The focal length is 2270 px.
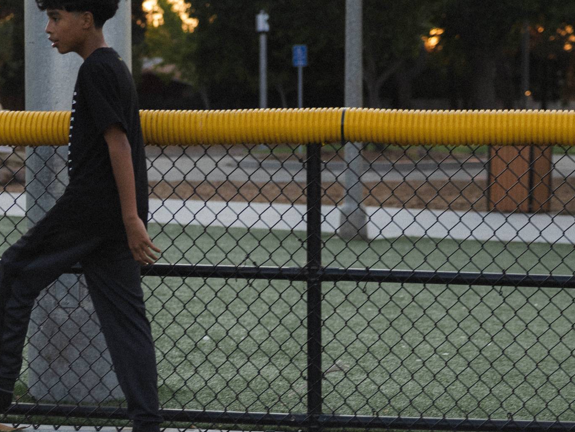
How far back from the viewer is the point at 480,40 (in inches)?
2672

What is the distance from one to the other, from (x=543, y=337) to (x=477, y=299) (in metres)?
2.85

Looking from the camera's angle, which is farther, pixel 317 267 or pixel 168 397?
pixel 168 397

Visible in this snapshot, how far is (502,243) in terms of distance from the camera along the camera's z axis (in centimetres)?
2356

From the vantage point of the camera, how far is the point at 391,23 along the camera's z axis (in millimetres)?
51936

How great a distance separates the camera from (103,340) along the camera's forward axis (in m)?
10.5

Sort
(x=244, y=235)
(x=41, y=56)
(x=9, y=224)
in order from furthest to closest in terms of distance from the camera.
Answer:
(x=9, y=224), (x=244, y=235), (x=41, y=56)

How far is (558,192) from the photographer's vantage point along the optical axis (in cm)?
3742

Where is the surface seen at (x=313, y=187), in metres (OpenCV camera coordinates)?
(0.10, -0.12, 9.15)

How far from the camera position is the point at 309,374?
9.36 m

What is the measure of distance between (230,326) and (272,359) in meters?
1.92

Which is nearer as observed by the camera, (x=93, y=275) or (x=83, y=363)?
(x=93, y=275)

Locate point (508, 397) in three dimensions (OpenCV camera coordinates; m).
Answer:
(1.11, 0.91, 11.44)

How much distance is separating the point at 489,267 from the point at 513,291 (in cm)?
345

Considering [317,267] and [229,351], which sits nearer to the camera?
[317,267]

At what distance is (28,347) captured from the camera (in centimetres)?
1072

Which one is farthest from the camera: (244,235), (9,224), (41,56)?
(9,224)

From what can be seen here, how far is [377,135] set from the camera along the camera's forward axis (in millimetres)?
8856

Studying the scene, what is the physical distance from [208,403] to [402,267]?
1005cm

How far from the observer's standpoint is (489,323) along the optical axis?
1554 cm

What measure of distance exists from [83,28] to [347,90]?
16.6 m

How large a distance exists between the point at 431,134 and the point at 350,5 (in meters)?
16.5

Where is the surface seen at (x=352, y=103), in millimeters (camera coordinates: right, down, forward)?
(722, -1257, 25367)
